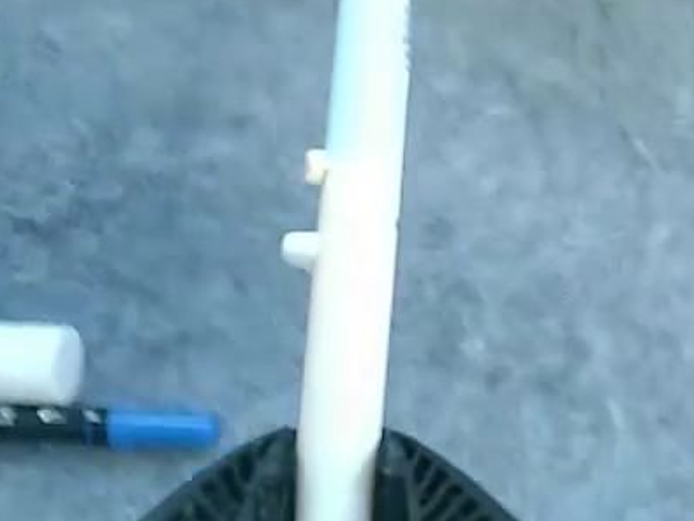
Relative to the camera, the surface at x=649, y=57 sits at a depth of 21.8 centimetres.
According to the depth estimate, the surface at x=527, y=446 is 19.6 centimetres from the camera.
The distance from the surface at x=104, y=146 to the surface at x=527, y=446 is 13.9 centimetres.
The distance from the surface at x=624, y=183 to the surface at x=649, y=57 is 3.7 centimetres.
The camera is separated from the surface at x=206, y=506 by 10.8 centimetres.
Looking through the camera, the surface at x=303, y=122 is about 22.1 centimetres away.
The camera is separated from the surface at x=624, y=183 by 21.0 centimetres.
